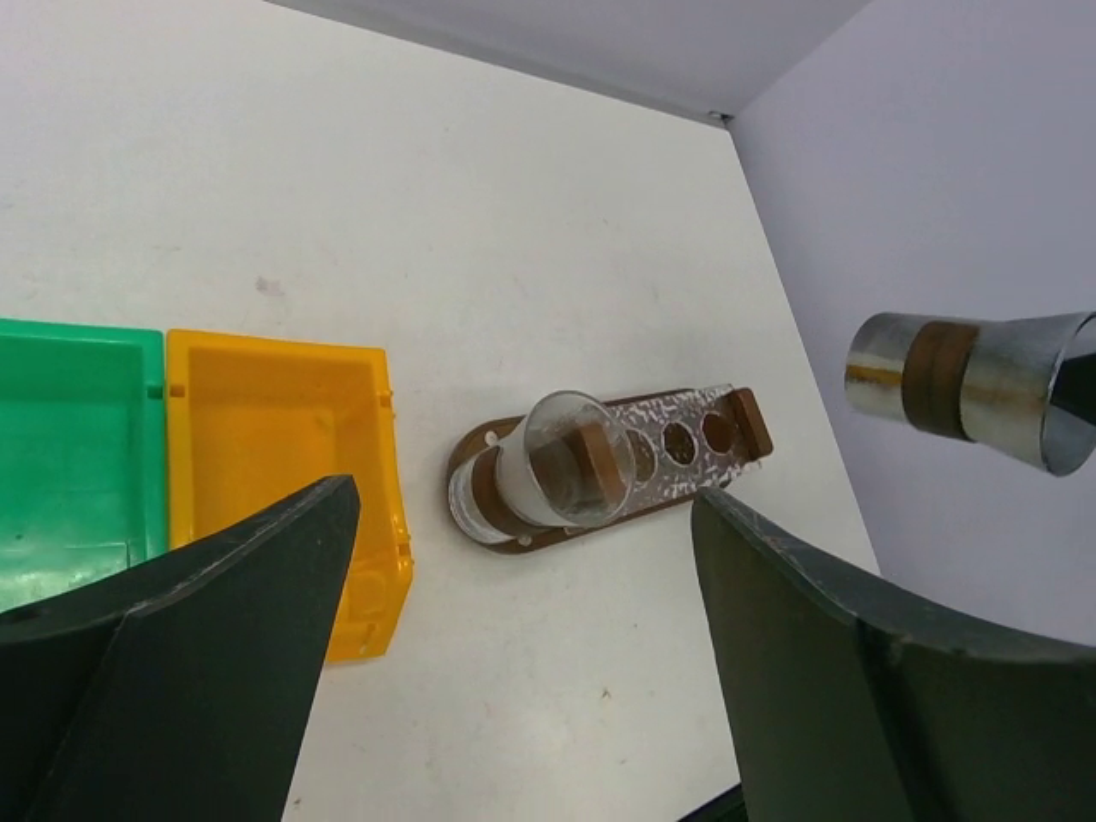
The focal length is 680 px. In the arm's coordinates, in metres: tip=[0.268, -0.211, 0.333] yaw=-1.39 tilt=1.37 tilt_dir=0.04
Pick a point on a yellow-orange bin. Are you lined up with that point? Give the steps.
Yellow-orange bin: pixel (268, 415)
Going straight down, the gripper lands at: (234, 637)
Error right in the picture: about -0.009 m, ignoring height (the point only appears right of the landing spot because of the viewpoint)
Error up in the picture: about 0.136 m
Picture right, in the arm's axes = (cos(yaw), sin(yaw)) = (cos(-1.39), sin(-1.39)) = (0.180, -0.984)
Picture up, in the arm's axes = (-sin(yaw), cos(yaw)) = (0.984, 0.180)
Move = error right * picture right + error up * picture up = -0.009 * (0.180, -0.984) + 0.136 * (0.984, 0.180) = (0.132, 0.033) m
Goal = tip + move = (0.268, -0.211) + (0.132, 0.033) = (0.400, -0.178) m
Length of the move = sqrt(0.132^2 + 0.033^2) = 0.136 m
Lined up (within 0.02 m)? 0.136 >= 0.02, so no
